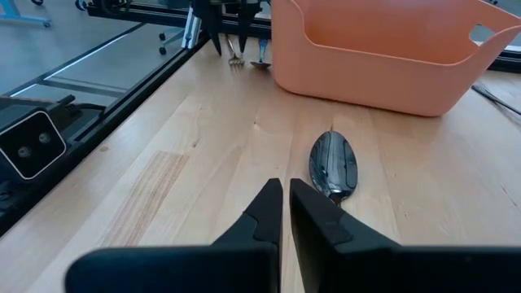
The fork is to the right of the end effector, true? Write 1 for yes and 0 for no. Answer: 0
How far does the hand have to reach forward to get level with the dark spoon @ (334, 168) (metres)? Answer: Only counting the approach direction, the dark spoon @ (334, 168) is forward of the fingertip plane by 0.116 m.
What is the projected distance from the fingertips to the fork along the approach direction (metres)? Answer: Counting only the direction the gripper points, the fork is ahead of the jaw tips by 0.360 m.
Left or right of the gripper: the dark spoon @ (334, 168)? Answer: Measured against the claw, the dark spoon @ (334, 168) lies right.
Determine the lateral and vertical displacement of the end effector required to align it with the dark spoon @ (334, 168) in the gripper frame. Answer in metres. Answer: The sideways and vertical offset from the gripper's axis to the dark spoon @ (334, 168) is 0.055 m right and 0.045 m down.
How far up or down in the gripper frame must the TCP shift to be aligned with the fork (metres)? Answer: In the wrist view, the vertical jog that puts the tool tip in line with the fork is 0.033 m up.
